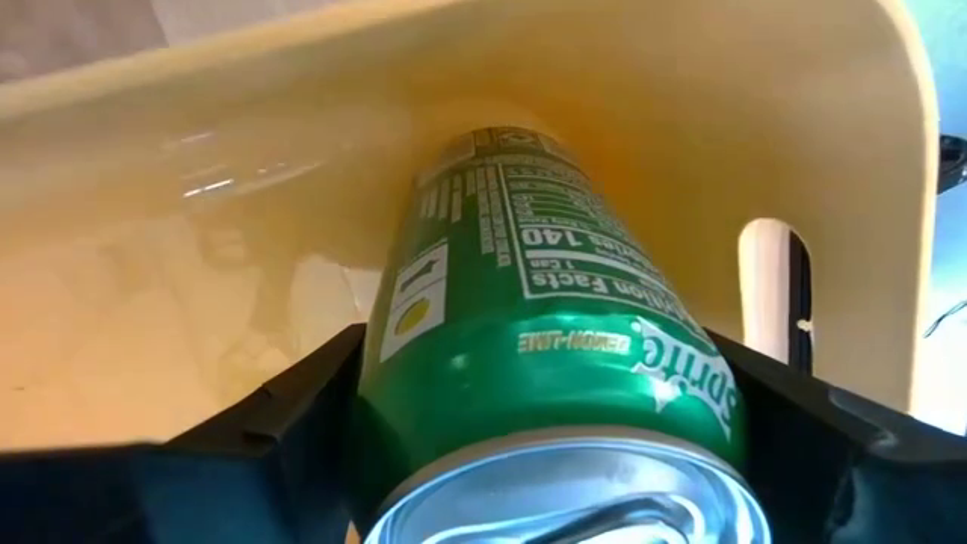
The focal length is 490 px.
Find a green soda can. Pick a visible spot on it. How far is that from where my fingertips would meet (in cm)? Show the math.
Where the fingertips would meet: pixel (531, 356), depth ≈ 10.9 cm
Green soda can: pixel (528, 287), depth ≈ 7.3 cm
Ahead = object depth − fingertip depth = 7.3 − 10.9 = -3.6 cm
Right of the fingertips ≈ -0.4 cm
Down from the fingertips ≈ -1.6 cm
Total distance = √(ahead² + right² + down²) = √((-3.6)² + (-0.4)² + (-1.6)²) = 4.0 cm
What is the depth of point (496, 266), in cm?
7.9
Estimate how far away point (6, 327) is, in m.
0.153
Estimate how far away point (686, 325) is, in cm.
7.6
